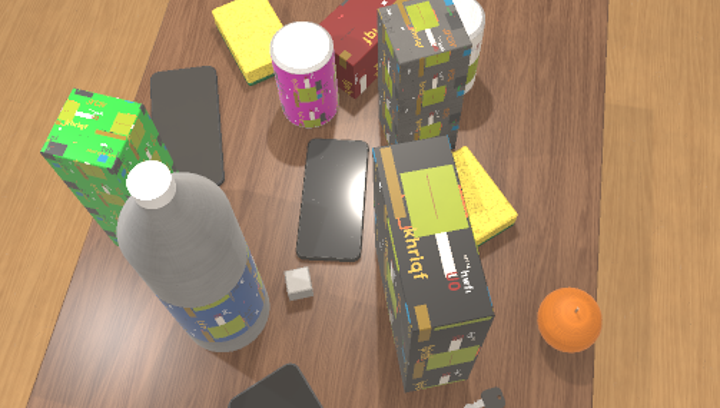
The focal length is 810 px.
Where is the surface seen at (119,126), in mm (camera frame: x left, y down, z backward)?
(201, -65, -697)

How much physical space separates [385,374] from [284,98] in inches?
12.33

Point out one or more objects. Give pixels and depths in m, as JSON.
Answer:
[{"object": "box", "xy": [428, 262], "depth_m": 0.628}, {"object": "bottle", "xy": [193, 255], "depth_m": 0.619}]

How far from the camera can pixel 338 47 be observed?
89.7 centimetres

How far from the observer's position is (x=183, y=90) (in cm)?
95.4

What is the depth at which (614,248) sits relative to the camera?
1.630 m

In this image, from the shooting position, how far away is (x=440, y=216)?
643 mm

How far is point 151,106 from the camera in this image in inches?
37.33

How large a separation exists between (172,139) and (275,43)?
17.7 centimetres

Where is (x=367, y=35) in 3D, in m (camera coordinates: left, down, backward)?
(-0.008, -0.189, -0.903)

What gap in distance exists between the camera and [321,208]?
0.890 m

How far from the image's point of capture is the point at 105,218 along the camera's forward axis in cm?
80.9

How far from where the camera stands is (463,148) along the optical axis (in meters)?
0.892

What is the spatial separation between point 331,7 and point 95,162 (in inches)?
16.76

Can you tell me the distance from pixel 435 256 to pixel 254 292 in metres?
0.209
